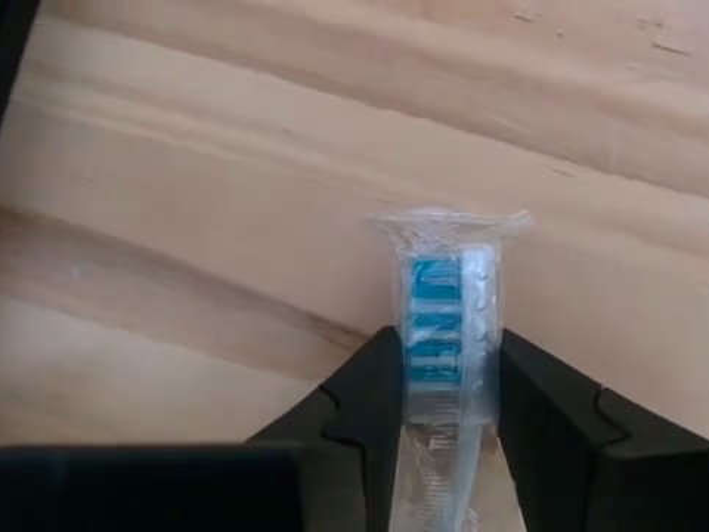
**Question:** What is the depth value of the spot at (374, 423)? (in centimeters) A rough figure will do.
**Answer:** 7 cm

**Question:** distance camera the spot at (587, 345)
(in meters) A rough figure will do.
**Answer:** 0.10 m

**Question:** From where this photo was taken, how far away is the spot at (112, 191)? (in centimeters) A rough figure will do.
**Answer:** 12 cm

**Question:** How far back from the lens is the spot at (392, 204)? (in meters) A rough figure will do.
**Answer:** 0.11 m

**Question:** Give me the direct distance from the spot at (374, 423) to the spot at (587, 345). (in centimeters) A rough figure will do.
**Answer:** 6 cm

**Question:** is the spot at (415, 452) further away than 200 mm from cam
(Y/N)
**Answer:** N

